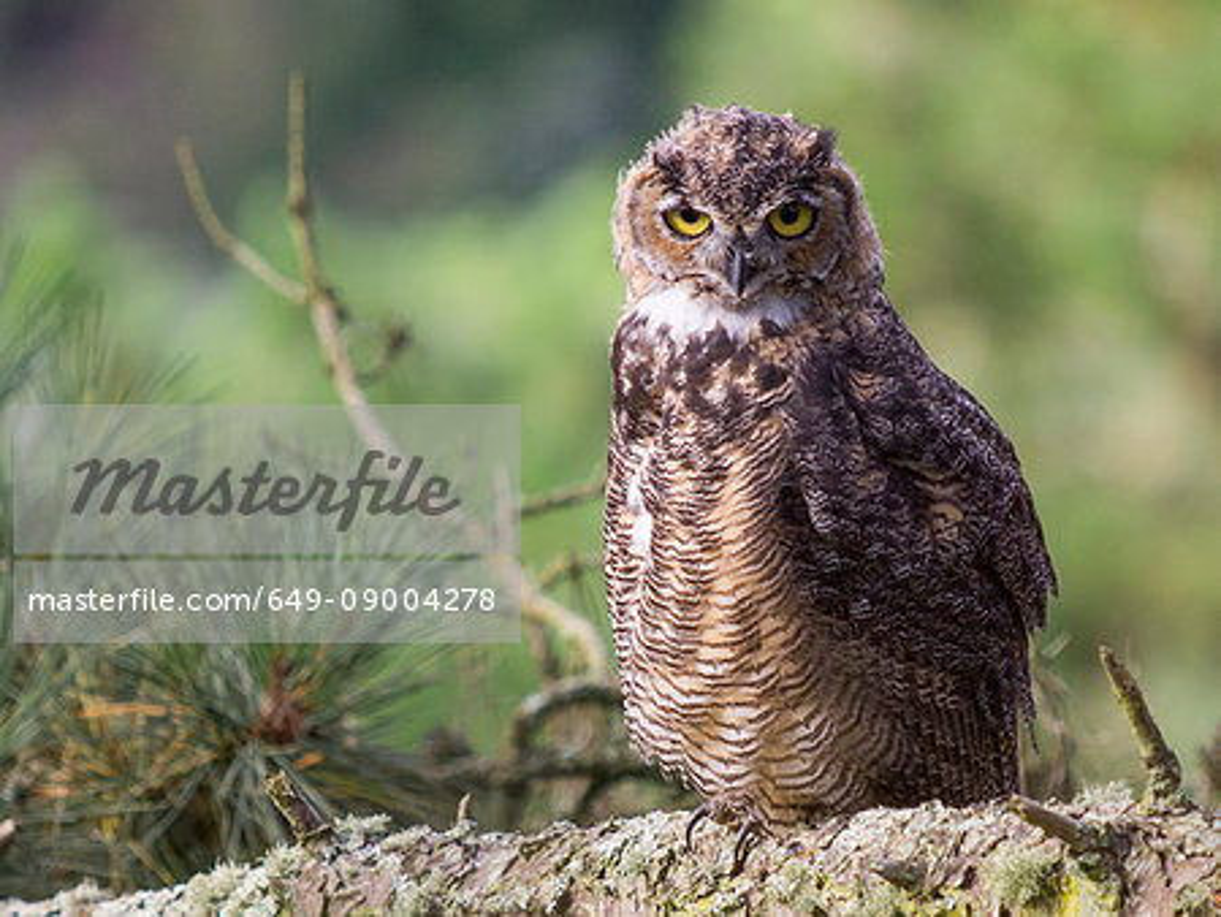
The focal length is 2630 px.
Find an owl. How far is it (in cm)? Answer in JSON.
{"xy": [801, 497], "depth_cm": 137.9}
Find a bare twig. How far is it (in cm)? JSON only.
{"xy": [337, 351], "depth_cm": 171.7}
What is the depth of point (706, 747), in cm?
144.9
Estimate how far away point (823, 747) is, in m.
1.419
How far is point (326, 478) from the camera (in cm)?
159.0
